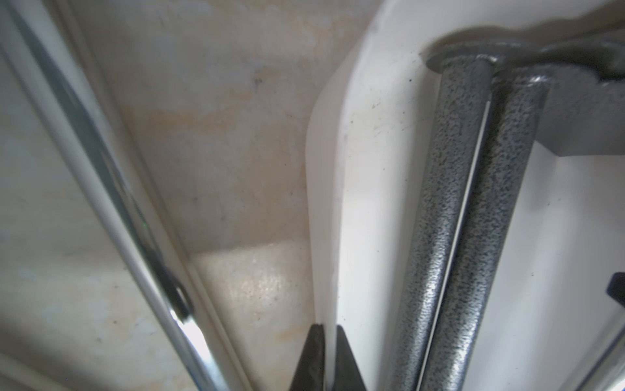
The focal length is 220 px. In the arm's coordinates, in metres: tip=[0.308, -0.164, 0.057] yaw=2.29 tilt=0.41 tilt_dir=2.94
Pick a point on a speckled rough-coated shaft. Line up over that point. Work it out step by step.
Speckled rough-coated shaft: at (519, 94)
Going straight down, the gripper lands at: (293, 271)
Offset right in the picture ≈ 0.083 m
Offset up in the picture ≈ 0.091 m
Picture right, in the arm's axes = (cos(yaw), sin(yaw)) = (cos(2.29), sin(2.29)) = (-0.659, 0.752)
Picture up, in the arm's axes = (-sin(yaw), cos(yaw)) = (-0.752, -0.659)
Move = offset right * picture right + offset up * picture up = 0.083 * (-0.659, 0.752) + 0.091 * (-0.752, -0.659) = (-0.123, 0.002) m
Goal = tip + move = (0.308, -0.164) + (-0.123, 0.002) = (0.185, -0.162) m
Distance to move = sqrt((-0.123)^2 + 0.002^2) = 0.123 m
Lined up before the move (within 0.02 m)? 0.123 >= 0.02, so no
